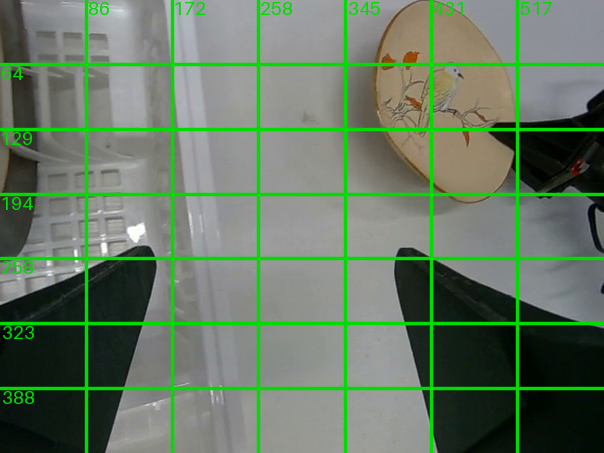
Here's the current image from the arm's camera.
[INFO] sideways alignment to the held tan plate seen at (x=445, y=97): 15.9 cm to the right.
